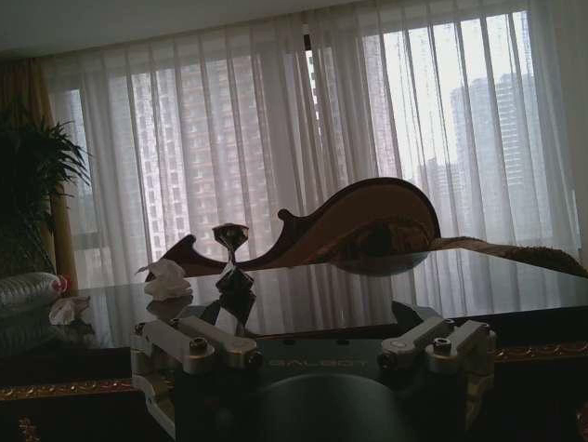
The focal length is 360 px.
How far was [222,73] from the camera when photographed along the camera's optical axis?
263.3 cm

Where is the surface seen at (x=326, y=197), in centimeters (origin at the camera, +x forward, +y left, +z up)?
(258.4, -23.1, 16.5)

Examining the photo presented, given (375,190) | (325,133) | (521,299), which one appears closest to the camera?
(521,299)

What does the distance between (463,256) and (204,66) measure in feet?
8.311

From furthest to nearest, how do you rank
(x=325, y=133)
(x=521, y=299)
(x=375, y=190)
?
(x=325, y=133), (x=375, y=190), (x=521, y=299)

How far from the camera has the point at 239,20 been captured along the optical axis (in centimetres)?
244.2

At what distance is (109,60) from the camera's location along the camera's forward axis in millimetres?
2693

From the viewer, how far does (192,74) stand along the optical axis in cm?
264.7

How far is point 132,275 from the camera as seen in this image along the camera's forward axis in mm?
2634

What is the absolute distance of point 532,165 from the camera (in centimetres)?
248.2

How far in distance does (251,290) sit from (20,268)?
79.13 inches

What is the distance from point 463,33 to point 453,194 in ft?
3.714

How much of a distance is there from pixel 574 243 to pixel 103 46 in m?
3.652

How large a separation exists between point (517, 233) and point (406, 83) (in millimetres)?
1291

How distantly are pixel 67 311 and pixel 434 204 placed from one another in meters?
2.454

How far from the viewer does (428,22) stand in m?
2.547

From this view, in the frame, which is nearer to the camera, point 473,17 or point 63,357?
point 63,357

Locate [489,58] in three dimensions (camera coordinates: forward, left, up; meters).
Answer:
(2.510, -1.350, 1.126)

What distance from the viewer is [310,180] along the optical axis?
2599mm

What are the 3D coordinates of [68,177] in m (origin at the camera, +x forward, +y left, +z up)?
(2.276, 1.437, 0.279)

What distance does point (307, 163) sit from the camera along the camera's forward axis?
2600 mm

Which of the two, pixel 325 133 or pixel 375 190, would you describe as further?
pixel 325 133

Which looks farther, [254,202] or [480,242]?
[254,202]
